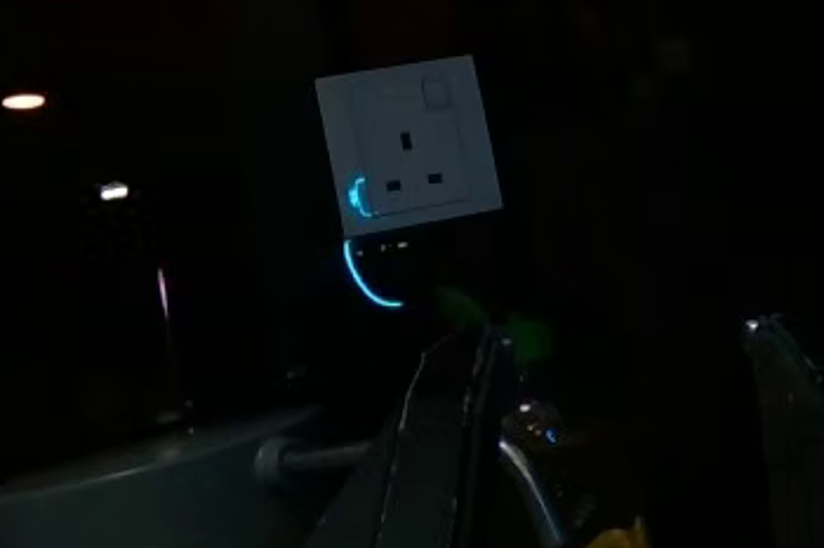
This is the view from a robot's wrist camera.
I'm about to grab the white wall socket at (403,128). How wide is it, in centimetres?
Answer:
8.3 centimetres
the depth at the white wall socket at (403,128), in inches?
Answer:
19.6 inches
